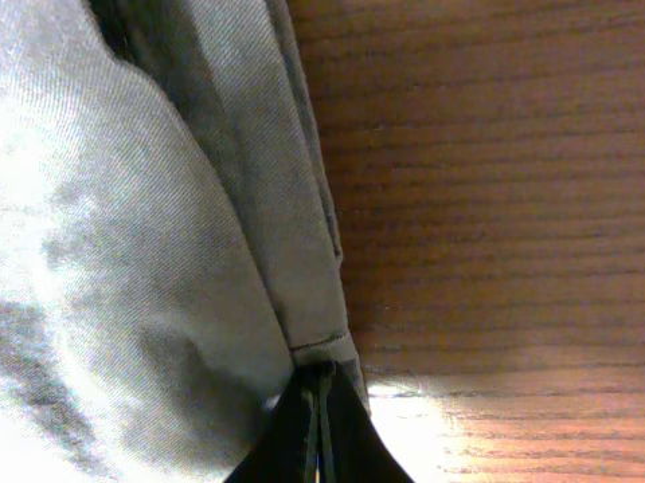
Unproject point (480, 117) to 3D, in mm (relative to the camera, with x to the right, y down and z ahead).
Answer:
(28, -22, 77)

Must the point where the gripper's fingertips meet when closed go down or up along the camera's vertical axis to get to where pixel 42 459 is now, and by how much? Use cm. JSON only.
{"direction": "down", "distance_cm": 2.3}

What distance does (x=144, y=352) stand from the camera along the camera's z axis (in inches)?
3.79

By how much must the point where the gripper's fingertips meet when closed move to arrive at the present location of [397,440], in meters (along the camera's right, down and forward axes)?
(0.018, 0.010, 0.003)

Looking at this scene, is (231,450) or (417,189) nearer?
(417,189)

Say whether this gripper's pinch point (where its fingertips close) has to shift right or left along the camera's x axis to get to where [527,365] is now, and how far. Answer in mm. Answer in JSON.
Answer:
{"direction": "right", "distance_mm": 43}

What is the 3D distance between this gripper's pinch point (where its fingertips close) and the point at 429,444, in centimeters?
2.8

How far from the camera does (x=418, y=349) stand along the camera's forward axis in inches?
3.59

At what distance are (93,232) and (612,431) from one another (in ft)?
0.38

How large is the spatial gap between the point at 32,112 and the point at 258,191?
4.6 cm

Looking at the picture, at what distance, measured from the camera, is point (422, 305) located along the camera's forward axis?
8.8 cm

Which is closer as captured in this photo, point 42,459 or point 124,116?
point 124,116

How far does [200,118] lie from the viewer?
81mm

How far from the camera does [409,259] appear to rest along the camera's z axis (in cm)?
8.6

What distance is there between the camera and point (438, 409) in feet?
0.31

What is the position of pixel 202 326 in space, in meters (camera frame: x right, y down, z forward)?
(-0.025, 0.018, 0.092)

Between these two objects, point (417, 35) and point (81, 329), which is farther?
point (81, 329)

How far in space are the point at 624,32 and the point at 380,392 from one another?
0.08 m

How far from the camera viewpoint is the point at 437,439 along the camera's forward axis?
97 mm

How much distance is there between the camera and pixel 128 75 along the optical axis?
76 millimetres

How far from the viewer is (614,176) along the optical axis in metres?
0.08

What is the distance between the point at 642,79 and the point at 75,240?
0.365 feet

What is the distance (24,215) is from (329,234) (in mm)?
67

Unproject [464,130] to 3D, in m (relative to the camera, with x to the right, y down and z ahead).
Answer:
(0.025, -0.020, 0.078)

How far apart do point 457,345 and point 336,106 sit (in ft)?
0.17
